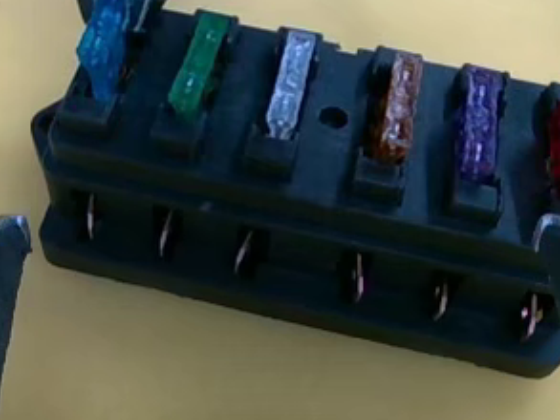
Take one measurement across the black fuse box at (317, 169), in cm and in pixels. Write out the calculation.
Physical size ~ 4.8 cm
Endpoints: (283, 317), (345, 51)
Apparent size = sqrt((345 - 283)**2 + (317 - 51)**2) = 273 px
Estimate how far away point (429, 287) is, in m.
0.126
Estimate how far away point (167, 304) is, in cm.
13.7
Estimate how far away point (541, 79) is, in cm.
16.9
